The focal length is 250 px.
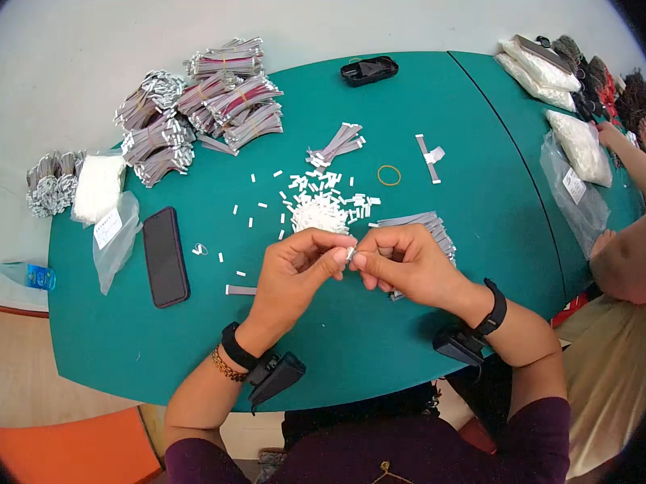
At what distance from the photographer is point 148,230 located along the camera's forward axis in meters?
0.35

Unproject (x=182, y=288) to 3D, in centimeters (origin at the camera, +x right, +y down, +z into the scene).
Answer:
(-20.9, 7.2, 32.5)

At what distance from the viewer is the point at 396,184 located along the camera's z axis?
342mm

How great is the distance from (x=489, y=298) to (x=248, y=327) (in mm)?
250

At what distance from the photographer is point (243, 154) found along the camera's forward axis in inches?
14.89

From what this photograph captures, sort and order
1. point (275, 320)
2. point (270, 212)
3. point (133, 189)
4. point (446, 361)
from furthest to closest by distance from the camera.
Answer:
1. point (133, 189)
2. point (270, 212)
3. point (446, 361)
4. point (275, 320)

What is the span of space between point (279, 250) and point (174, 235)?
0.745 feet

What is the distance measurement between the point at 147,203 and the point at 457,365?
573mm

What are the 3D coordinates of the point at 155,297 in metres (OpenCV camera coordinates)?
(-0.269, 0.092, 0.327)

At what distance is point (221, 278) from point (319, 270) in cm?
17.7

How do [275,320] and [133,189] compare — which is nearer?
[275,320]

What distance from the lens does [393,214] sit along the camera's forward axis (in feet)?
1.09

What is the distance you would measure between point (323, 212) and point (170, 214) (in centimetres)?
25.4

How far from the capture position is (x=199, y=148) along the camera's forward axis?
1.282 ft

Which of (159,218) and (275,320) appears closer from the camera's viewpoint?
(275,320)

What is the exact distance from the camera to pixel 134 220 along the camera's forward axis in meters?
0.29

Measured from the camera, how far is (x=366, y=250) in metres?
0.24

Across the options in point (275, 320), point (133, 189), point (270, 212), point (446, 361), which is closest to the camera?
point (275, 320)

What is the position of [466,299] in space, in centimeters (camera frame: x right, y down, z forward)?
(14.0, 5.6, 20.8)

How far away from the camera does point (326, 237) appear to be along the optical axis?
23.5 centimetres

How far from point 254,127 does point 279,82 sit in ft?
0.50

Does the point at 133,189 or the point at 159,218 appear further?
the point at 133,189

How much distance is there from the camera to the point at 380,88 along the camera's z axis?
37.7 cm
